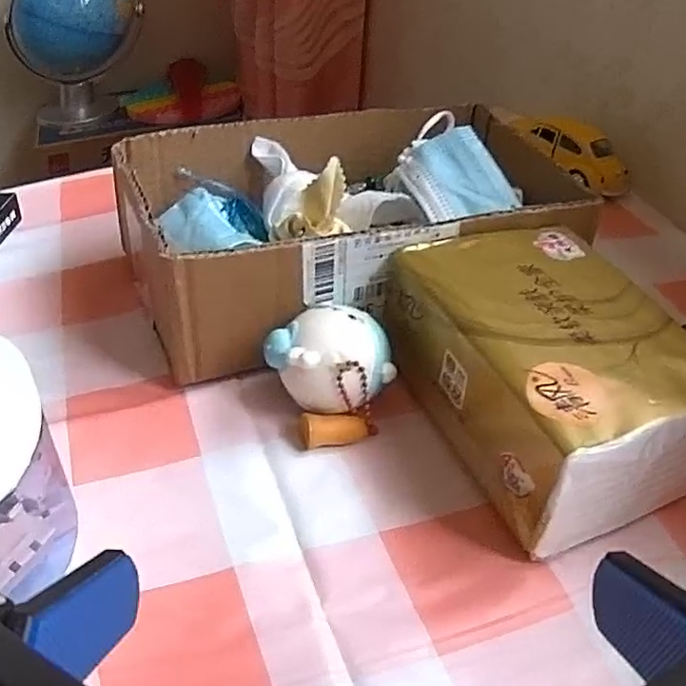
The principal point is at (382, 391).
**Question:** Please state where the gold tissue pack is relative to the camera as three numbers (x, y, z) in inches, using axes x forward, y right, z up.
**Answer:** (9.9, 2.8, 0.4)

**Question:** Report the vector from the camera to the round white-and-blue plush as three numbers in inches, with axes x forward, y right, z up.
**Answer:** (10.9, -0.6, 0.3)

